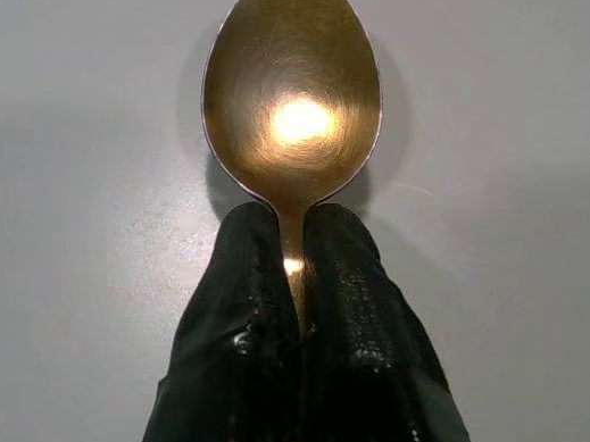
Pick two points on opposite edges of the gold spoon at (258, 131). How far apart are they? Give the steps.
Physical span: about 4.0 cm
Endpoints: (203, 111), (360, 169)
Span in pixels = sqrt((360 - 203)^2 + (169 - 111)^2) = 167 px
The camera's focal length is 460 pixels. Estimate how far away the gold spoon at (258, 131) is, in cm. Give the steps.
Distance = focal length * physical span / span in pixels = 460 * 4.0 / 167 = 11.0 cm
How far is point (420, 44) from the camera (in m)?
0.14
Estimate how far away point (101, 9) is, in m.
0.15
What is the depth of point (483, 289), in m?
0.11
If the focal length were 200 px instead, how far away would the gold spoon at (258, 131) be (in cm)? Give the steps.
Distance = focal length * physical span / span in pixels = 200 * 4.0 / 167 = 4.8 cm
